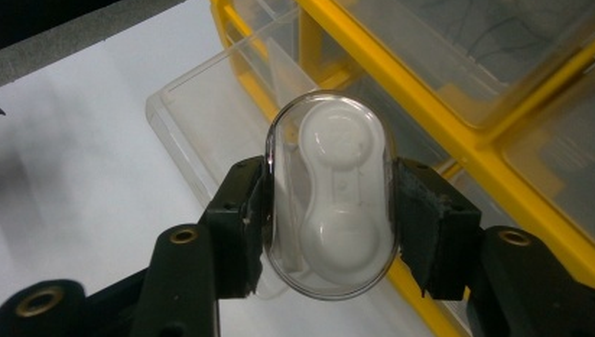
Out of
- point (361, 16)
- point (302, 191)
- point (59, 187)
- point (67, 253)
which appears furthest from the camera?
point (59, 187)

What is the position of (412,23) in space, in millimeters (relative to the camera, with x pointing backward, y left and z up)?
(-129, -48, 60)

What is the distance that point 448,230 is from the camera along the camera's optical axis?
66 millimetres

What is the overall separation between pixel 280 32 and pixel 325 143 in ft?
0.422

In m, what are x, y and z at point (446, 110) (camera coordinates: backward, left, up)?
(-0.132, -0.063, 0.025)

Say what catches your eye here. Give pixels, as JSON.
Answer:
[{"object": "clear oval case", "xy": [331, 210]}]

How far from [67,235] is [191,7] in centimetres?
34.5

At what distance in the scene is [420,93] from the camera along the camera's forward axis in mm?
137

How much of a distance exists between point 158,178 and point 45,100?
0.651 ft

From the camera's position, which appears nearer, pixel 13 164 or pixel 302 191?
pixel 302 191

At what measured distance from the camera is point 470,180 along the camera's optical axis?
0.135m

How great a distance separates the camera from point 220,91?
191 mm

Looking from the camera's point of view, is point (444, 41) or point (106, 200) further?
point (106, 200)

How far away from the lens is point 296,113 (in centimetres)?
8.7

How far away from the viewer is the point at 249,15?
0.265 m

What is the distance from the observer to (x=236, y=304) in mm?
303

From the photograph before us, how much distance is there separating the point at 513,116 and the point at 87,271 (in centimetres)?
37.8

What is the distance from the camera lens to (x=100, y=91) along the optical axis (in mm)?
404
